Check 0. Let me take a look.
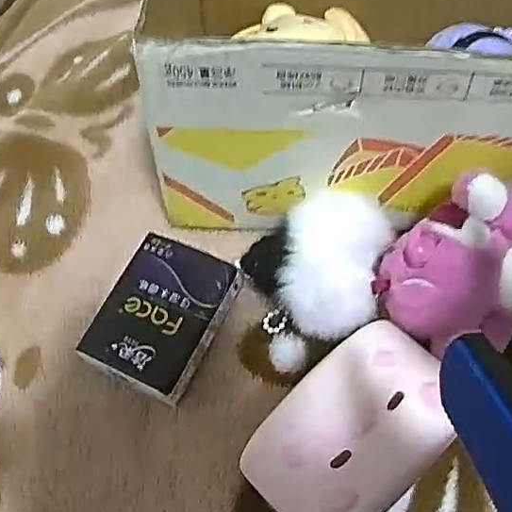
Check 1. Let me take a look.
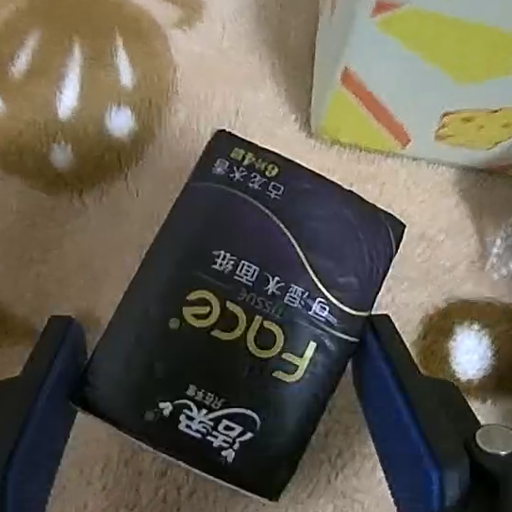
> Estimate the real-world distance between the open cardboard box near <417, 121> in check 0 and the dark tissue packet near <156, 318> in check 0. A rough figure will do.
Approx. 129 mm
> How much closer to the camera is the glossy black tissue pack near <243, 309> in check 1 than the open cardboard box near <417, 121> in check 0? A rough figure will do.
102 mm
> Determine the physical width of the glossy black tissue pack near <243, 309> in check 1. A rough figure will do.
Approx. 46 mm
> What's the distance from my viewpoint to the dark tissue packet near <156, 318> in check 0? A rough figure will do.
Approx. 231 mm
